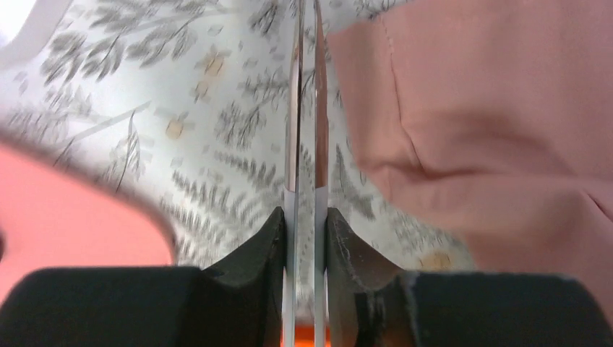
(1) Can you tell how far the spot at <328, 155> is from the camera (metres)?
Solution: 0.174 meters
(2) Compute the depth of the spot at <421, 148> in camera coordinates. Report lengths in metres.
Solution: 0.160 meters
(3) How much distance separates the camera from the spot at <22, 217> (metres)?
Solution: 0.190 meters
